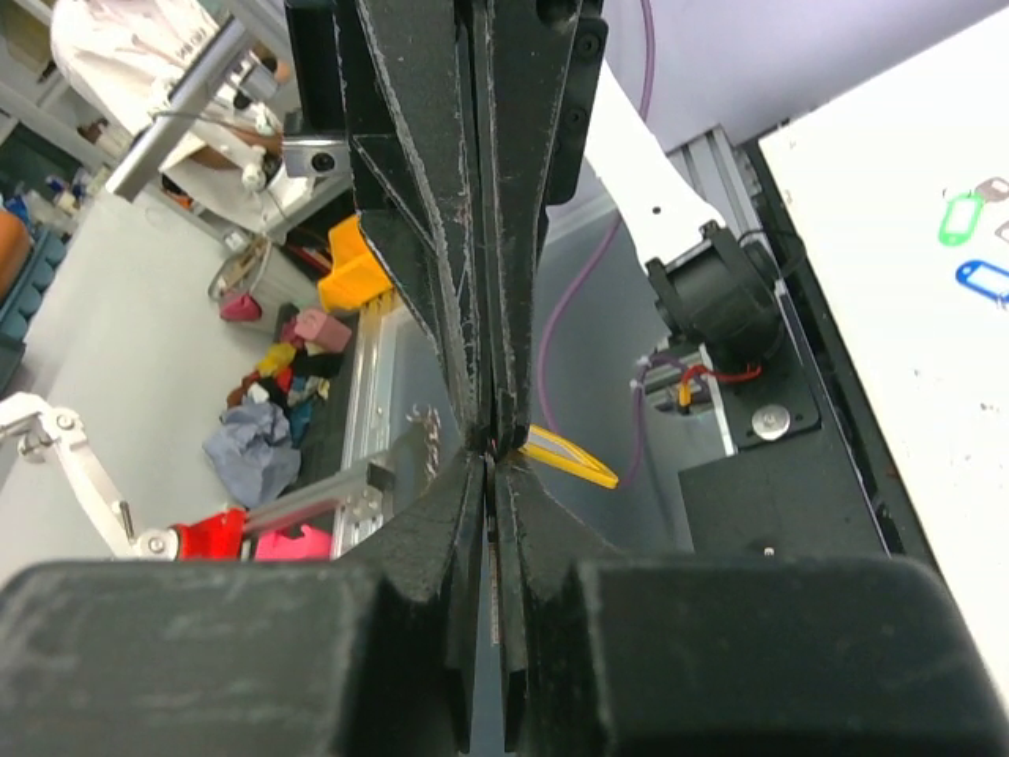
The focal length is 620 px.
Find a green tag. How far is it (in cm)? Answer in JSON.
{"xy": [957, 227], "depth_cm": 49.0}
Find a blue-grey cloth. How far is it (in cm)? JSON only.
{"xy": [249, 450], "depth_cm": 228.6}
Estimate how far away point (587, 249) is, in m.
0.745
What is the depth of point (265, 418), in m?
2.302
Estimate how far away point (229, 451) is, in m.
2.271
